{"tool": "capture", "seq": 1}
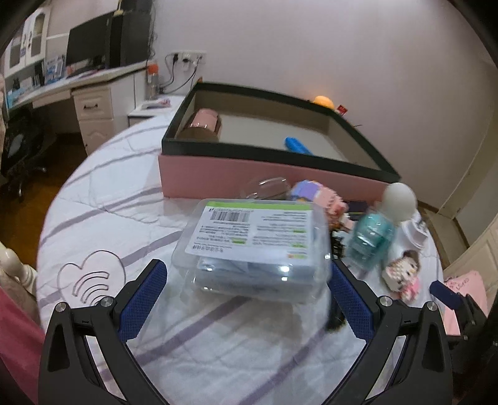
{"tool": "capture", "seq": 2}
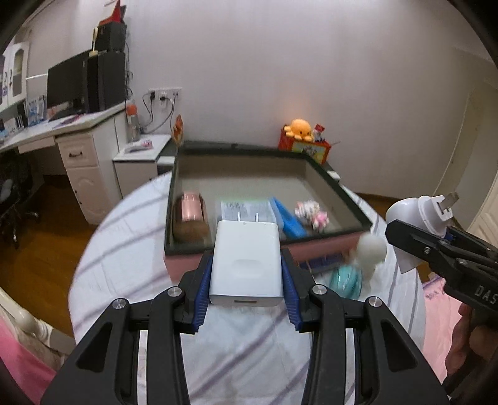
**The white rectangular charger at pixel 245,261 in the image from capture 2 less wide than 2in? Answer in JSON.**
{"answer": true}

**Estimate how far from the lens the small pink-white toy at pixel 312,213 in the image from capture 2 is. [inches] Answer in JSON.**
{"answer_in": 11.0}

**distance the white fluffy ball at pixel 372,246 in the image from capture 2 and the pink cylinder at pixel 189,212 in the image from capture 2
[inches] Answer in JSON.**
{"answer_in": 9.3}

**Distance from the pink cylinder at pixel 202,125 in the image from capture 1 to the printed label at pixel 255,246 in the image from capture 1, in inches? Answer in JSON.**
{"answer_in": 5.6}

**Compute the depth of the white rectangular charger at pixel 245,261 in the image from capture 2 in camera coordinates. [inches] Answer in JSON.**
{"answer_in": 4.0}

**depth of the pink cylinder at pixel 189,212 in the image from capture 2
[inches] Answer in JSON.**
{"answer_in": 8.9}

